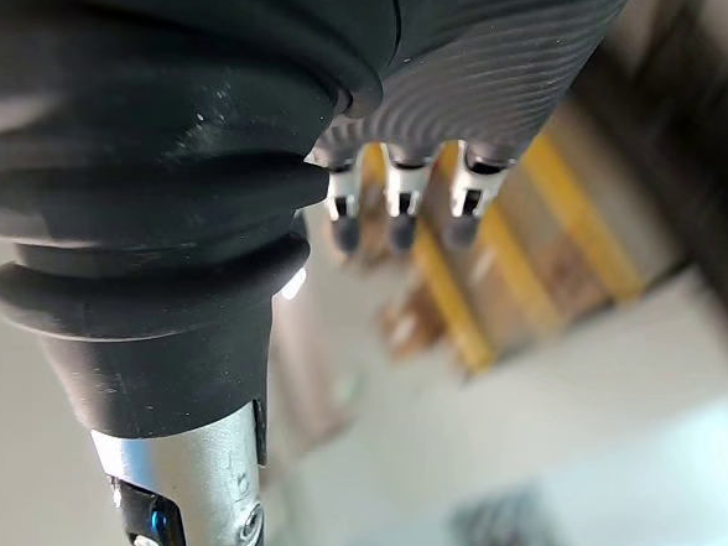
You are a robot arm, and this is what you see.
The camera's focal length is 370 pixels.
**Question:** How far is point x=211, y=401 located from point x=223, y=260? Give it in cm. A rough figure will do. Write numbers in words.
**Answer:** four centimetres

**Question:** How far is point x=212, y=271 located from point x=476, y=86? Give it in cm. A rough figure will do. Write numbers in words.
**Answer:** six centimetres

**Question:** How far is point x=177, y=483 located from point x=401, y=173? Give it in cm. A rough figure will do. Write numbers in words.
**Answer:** twelve centimetres

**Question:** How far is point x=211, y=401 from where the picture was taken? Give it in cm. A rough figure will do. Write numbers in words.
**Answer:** eight centimetres

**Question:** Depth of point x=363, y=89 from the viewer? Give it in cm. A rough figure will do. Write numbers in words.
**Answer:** six centimetres

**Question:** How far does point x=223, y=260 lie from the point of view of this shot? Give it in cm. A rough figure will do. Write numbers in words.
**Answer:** seven centimetres

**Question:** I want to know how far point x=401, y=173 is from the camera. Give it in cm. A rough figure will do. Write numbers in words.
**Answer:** fifteen centimetres

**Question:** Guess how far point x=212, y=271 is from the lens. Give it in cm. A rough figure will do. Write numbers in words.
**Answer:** six centimetres

